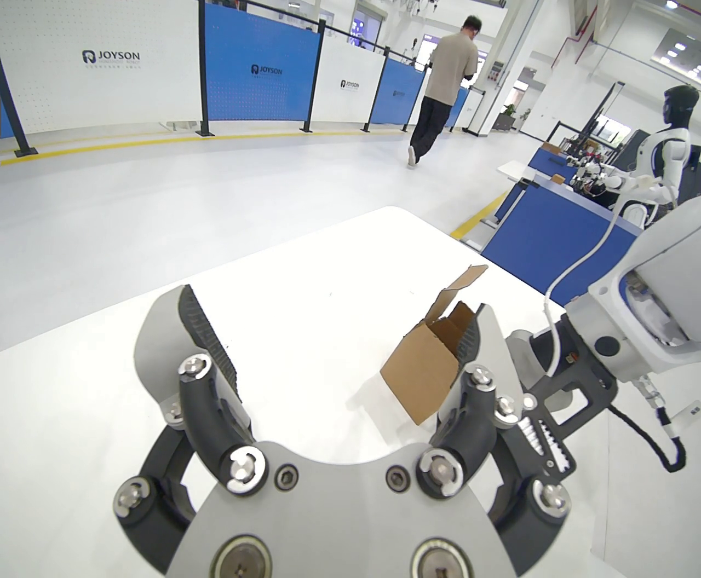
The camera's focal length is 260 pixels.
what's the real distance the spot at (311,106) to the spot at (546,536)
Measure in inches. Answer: 157.4 in.
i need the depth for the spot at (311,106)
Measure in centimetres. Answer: 321.2 cm.
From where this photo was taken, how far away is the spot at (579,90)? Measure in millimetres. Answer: 4765 mm.
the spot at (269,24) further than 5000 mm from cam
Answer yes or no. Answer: No.
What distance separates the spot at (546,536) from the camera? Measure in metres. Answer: 0.055 m.
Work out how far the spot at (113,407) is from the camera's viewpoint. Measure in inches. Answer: 9.5 in.
